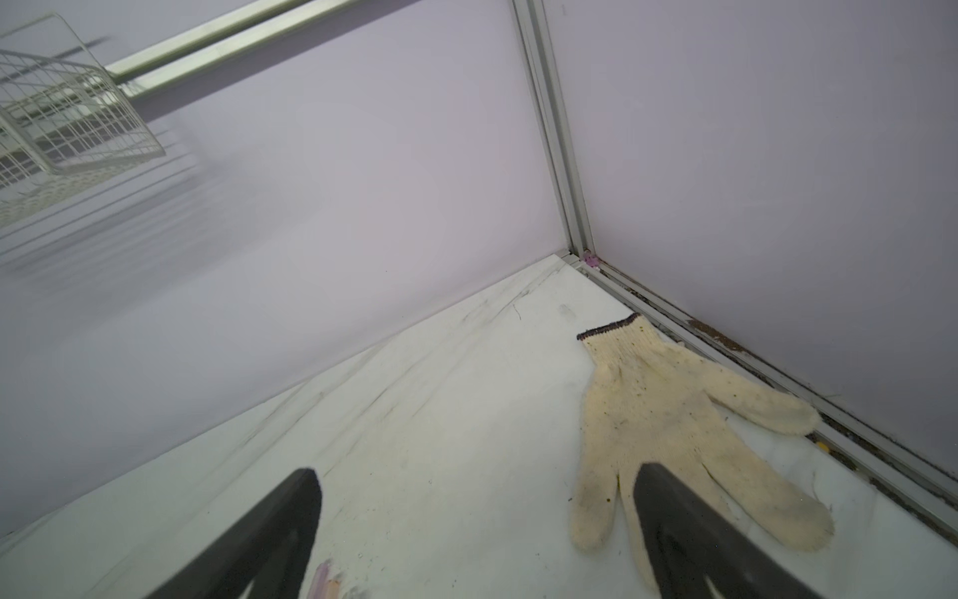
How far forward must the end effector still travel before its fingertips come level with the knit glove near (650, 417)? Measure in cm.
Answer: roughly 14 centimetres
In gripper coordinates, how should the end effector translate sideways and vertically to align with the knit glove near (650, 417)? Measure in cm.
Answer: right by 14 centimetres / down by 12 centimetres
